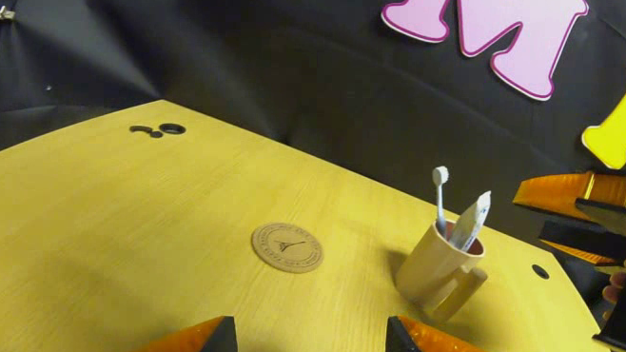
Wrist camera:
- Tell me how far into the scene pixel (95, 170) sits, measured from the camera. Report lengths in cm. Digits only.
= 34.5
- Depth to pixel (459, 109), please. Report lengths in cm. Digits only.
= 51.1
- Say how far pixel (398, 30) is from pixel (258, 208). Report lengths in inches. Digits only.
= 16.0
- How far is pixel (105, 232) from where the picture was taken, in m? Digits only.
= 0.263
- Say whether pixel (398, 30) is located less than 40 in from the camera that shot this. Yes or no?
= yes
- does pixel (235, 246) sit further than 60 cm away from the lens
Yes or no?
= no
